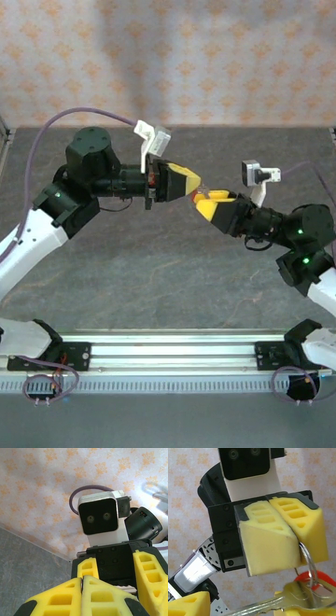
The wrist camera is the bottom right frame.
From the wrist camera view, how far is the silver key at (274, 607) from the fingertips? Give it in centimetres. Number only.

2.4

